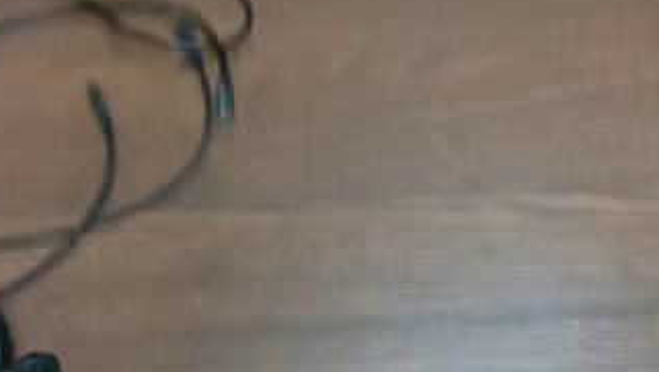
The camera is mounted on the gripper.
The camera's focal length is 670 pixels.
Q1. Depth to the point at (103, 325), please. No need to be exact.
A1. 370 mm

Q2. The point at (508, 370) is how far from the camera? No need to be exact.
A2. 347 mm

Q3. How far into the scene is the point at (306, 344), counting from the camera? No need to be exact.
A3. 360 mm

